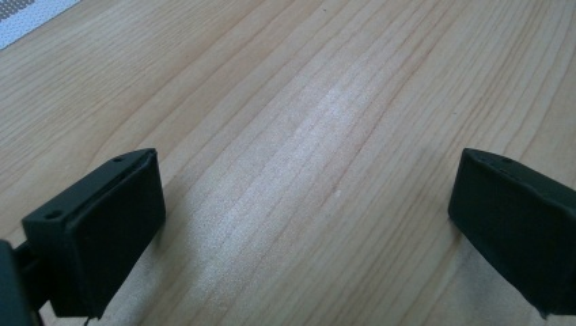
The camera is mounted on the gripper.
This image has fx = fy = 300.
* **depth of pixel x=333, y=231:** 9.6 cm.
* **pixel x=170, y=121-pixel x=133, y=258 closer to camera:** Pixel x=133, y=258.
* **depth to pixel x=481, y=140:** 11.0 cm.
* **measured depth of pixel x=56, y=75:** 11.8 cm.
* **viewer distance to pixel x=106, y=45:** 12.4 cm.
